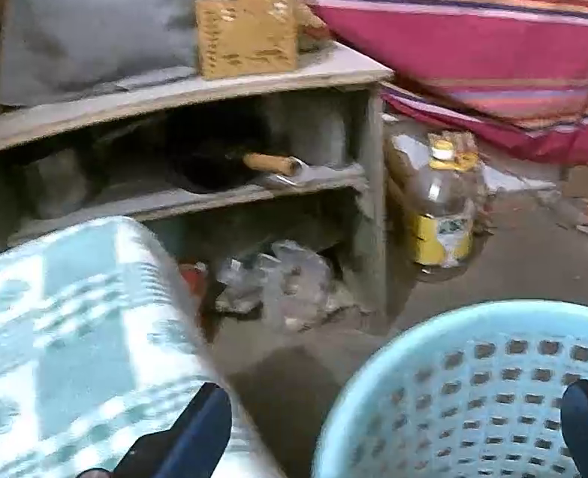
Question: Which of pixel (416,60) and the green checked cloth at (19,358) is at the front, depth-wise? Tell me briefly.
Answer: the green checked cloth at (19,358)

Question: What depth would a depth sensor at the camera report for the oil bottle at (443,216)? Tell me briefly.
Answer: Maybe 102.3 centimetres.

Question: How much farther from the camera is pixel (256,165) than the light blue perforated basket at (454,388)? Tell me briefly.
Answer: Approximately 41.9 centimetres.

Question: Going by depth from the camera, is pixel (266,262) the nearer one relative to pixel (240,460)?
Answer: no

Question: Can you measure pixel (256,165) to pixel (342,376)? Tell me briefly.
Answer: About 45.0 centimetres apart.

